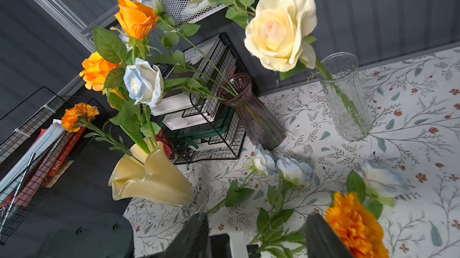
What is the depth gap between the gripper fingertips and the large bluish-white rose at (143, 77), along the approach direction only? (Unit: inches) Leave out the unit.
10.4

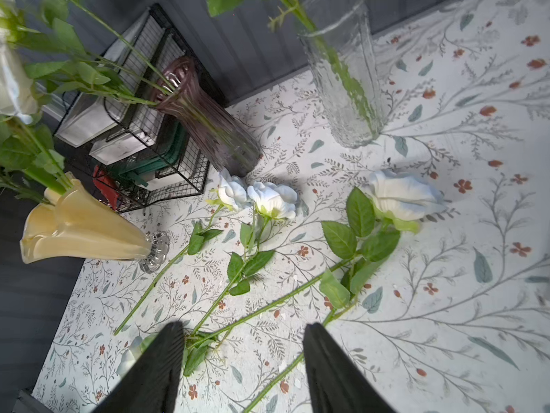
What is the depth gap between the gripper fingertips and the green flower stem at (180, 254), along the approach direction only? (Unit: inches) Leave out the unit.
12.8

